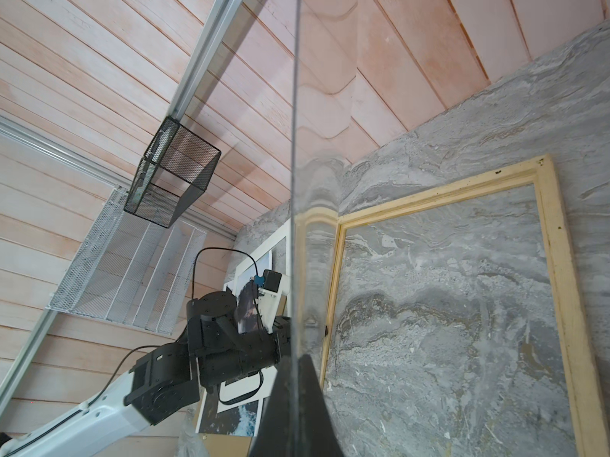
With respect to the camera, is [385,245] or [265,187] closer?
[385,245]

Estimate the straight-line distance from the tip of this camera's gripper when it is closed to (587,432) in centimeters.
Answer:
29.1

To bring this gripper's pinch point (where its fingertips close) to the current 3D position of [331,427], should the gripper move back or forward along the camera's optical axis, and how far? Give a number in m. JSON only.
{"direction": "back", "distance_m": 0.032}

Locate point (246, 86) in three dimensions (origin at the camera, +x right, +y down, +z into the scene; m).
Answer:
(-0.118, -0.264, 0.497)

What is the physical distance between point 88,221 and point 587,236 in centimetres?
108.3

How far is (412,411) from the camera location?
12.68 inches

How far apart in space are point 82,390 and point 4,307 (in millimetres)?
283

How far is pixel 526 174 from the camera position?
32.5cm

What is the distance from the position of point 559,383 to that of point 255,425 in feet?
1.59

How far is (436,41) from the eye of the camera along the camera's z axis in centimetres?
38.0

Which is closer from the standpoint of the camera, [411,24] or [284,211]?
[411,24]

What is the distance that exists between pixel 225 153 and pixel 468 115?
0.54m

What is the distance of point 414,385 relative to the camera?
1.087 feet

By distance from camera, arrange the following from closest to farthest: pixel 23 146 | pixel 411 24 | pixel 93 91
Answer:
pixel 411 24 < pixel 93 91 < pixel 23 146

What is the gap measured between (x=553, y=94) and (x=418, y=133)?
0.605 feet

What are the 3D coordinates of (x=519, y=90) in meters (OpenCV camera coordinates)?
(0.305, -0.185, 0.375)

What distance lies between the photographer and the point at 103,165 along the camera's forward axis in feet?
2.63

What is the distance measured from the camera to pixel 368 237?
1.590 ft

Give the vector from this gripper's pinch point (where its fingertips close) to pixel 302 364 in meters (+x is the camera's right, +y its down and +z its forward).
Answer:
(0.004, -0.005, -0.007)

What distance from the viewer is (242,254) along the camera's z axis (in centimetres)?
89.9

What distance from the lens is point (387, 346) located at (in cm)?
37.7

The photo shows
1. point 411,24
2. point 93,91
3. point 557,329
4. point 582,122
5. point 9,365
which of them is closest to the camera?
point 557,329

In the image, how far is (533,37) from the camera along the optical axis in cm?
35.7

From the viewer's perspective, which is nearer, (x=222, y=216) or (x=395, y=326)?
(x=395, y=326)

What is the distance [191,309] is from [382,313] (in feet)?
0.92

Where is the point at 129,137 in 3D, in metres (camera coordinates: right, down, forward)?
(-0.482, -0.233, 0.675)

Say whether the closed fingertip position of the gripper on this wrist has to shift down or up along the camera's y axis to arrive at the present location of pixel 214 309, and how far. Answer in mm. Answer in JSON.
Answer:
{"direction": "down", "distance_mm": 56}
